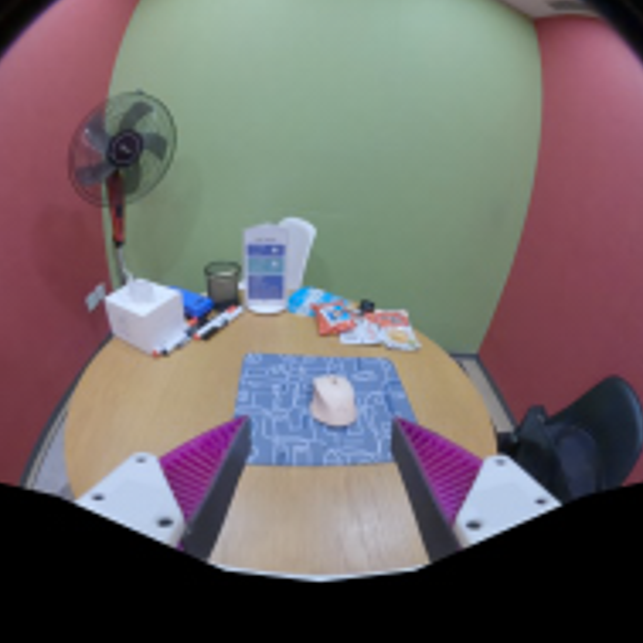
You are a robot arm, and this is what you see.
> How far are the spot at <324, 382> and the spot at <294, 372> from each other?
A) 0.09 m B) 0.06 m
A)
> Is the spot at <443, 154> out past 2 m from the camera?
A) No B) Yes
A)
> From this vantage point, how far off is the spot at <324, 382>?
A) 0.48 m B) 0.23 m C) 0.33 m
A)
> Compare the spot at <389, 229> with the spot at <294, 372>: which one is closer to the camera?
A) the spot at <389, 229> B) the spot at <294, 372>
B)
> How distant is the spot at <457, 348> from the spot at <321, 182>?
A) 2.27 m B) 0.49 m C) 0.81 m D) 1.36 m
D)
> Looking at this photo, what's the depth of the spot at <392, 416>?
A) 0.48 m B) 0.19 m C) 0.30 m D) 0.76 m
A)
